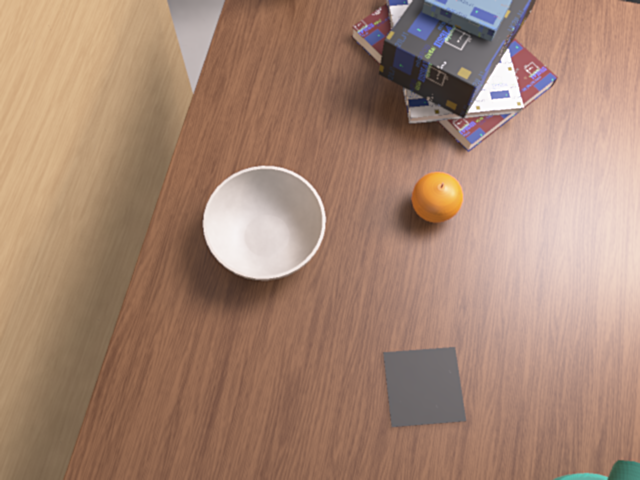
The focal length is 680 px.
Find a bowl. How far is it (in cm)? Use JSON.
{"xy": [264, 223], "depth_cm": 82.5}
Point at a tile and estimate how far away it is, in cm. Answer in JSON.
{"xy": [424, 387], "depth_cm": 75.9}
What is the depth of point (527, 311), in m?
0.80
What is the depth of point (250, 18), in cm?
93.8
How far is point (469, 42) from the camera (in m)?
0.80
